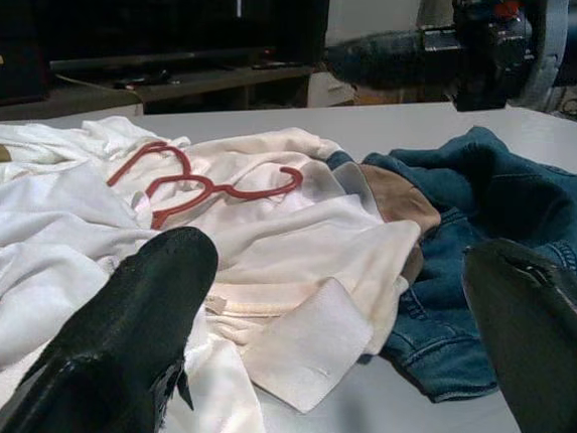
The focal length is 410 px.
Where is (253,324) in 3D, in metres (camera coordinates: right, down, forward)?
(-0.022, 0.067, 0.251)

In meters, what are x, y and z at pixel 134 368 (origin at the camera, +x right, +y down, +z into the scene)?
(-0.024, 0.024, 0.064)

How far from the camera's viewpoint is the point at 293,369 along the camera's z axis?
22.2 centimetres

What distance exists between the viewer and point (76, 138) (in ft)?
1.63

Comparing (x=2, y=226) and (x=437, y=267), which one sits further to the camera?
(x=437, y=267)

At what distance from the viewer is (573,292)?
0.07 metres

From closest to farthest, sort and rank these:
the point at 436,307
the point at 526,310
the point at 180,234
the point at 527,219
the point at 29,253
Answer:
1. the point at 526,310
2. the point at 180,234
3. the point at 29,253
4. the point at 436,307
5. the point at 527,219

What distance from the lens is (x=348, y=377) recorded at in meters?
0.23

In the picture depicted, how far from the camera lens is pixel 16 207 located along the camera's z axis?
25.8 centimetres

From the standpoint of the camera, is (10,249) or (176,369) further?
(10,249)

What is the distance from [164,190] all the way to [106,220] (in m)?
0.13

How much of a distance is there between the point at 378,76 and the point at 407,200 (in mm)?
137

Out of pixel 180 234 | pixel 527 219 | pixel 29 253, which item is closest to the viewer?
pixel 180 234

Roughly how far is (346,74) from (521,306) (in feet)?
0.64

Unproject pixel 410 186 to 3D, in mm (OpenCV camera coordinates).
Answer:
(107, -26, 355)

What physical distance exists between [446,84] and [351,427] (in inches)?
7.77

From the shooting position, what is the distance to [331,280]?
254mm

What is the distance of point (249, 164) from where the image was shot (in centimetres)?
42.2

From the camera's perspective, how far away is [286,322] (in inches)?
9.33

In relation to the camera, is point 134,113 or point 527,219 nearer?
point 527,219

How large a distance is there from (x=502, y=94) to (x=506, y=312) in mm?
189

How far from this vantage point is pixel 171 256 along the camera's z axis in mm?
86

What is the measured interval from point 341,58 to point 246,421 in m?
0.20
